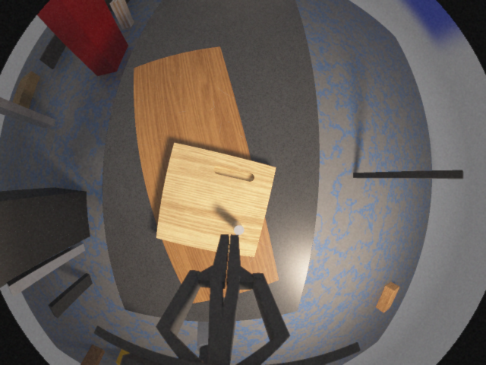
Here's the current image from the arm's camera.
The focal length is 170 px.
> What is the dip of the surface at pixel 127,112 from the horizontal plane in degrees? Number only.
0
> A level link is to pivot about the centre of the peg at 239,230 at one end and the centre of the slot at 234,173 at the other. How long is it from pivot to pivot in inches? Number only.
4.1
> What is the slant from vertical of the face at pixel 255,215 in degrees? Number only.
90
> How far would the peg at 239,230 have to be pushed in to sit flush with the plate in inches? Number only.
1.3
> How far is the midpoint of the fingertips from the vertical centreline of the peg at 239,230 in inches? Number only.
2.1
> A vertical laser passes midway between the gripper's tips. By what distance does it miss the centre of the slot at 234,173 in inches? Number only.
2.6
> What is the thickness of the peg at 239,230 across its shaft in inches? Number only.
0.7
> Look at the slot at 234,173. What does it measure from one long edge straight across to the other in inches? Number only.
0.7
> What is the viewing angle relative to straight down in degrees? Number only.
10
